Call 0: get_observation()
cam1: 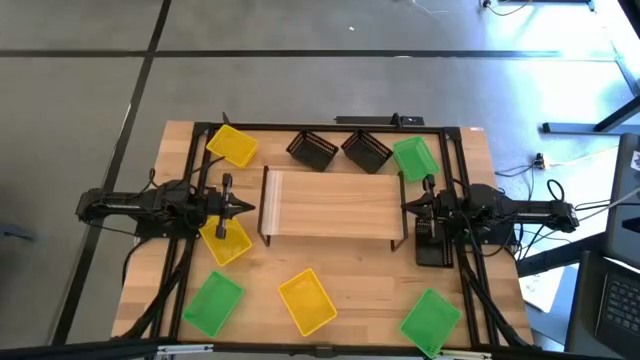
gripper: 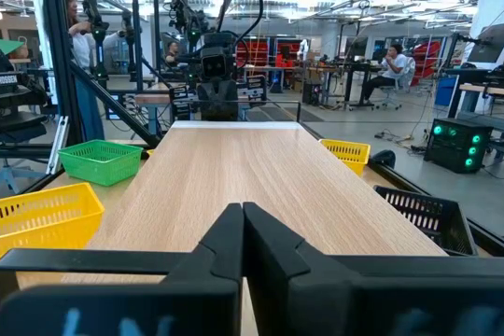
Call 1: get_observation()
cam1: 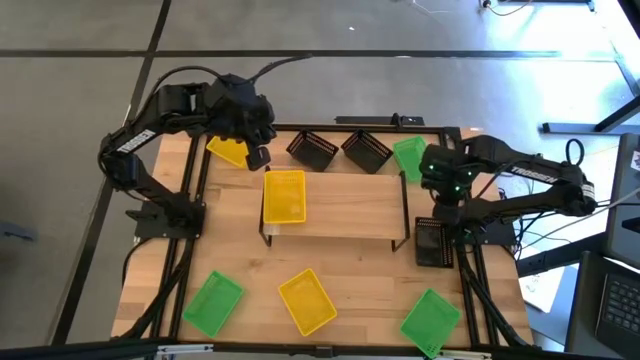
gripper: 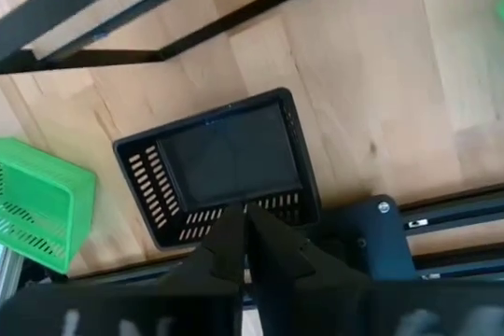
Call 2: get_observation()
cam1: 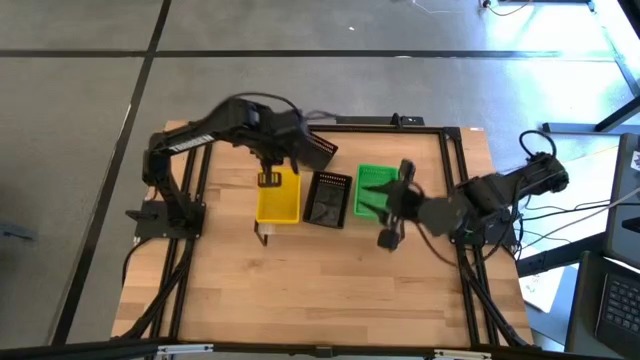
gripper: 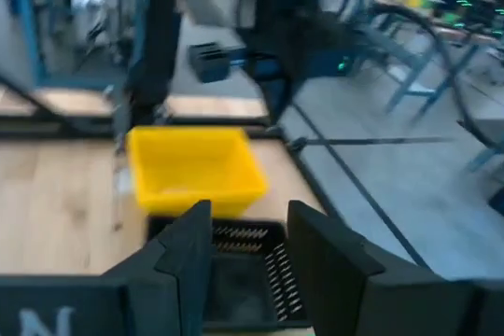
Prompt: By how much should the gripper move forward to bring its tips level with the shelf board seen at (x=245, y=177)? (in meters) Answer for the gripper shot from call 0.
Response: Moving straight along its axis, the tool tip reaches the level of the shelf board seen at (x=245, y=177) after 0.145 m.

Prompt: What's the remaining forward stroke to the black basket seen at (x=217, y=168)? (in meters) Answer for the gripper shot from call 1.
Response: Measured along the approach axis, the fingertips are short of the black basket seen at (x=217, y=168) by 0.183 m.

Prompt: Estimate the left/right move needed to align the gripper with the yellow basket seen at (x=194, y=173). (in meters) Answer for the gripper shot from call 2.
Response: Laterally, the yellow basket seen at (x=194, y=173) lies away from the gripper tips by 0.045 m left.

